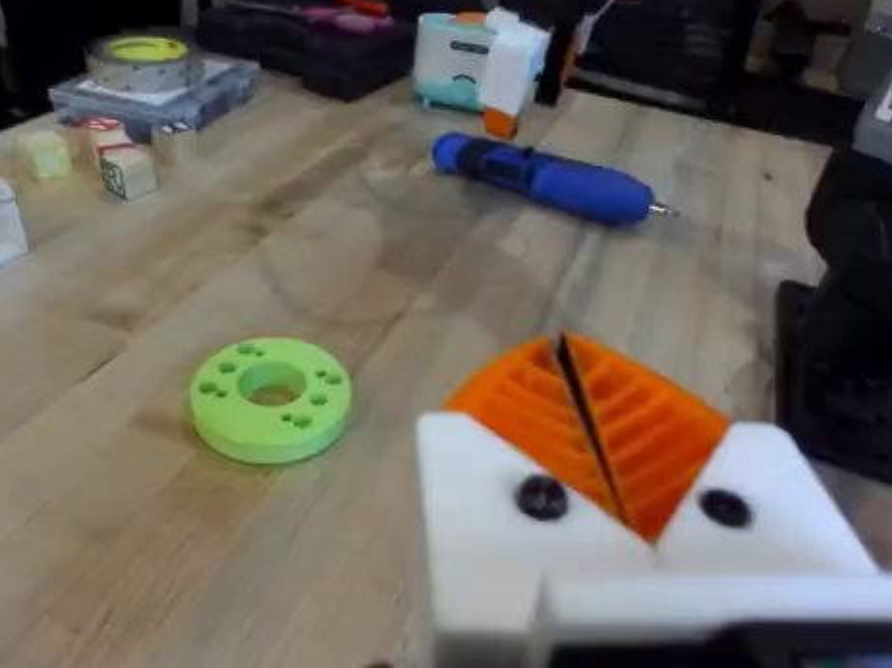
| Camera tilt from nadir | 54 degrees |
